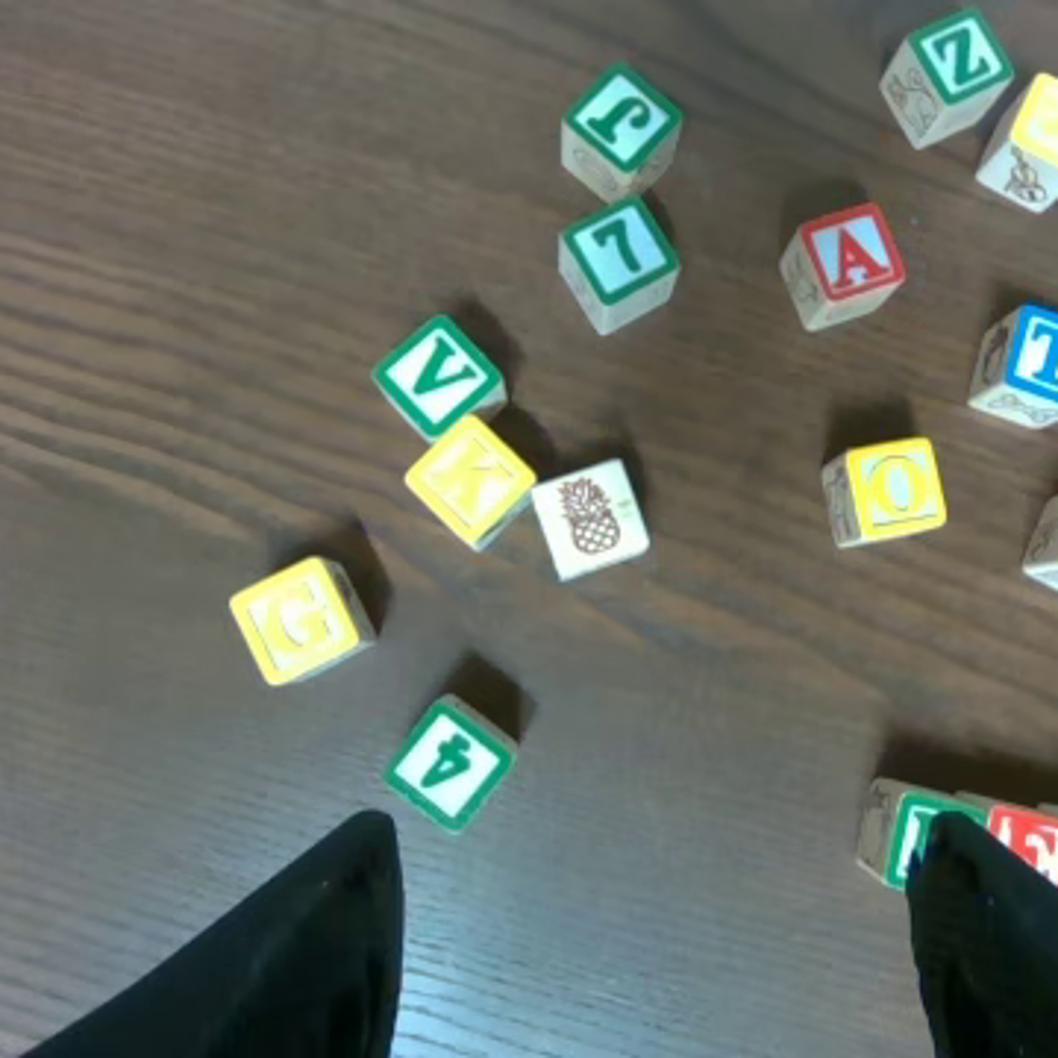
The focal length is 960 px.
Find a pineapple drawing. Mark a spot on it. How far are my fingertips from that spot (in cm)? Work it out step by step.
Where the fingertips would meet: at (640, 868), depth: about 9.5 cm
Pineapple drawing: at (580, 498), depth: about 29.9 cm
Ahead = object depth - fingertip depth = 29.9 - 9.5 = 20.4 cm
Right of the fingertips: about -2.1 cm
Down from the fingertips: about -4.4 cm
Straight-line distance = sqrt(ahead^2 + right^2 + down^2) = sqrt(20.4^2 + (-2.1)^2 + (-4.4)^2) = 21.0 cm
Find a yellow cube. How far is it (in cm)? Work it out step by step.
Position in the image: (471, 480)
Edges: (434, 443), (509, 518)
Span in the image = sqrt((509 - 434)^2 + (518 - 443)^2) = 106 px
True span: about 3.3 cm
Depth = focal length * true span / span in the image = 960 * 3.3 / 106 = 29.9 cm
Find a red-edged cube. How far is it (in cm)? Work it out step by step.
Position in the image: (841, 265)
Edges: (787, 288), (896, 243)
Span in the image = sqrt((896 - 787)^2 + (288 - 243)^2) = 118 px
True span: about 3.9 cm
Depth = focal length * true span / span in the image = 960 * 3.9 / 118 = 31.7 cm
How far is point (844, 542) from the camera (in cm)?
32.9
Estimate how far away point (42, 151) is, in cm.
32.6
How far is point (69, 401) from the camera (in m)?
0.32
